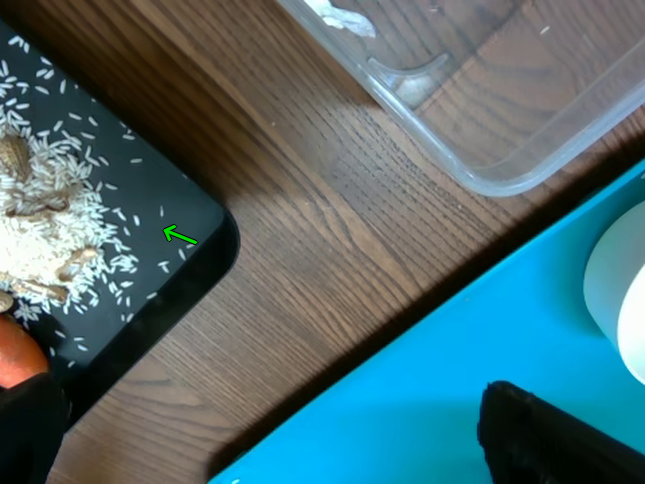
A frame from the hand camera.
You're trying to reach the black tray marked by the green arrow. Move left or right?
left
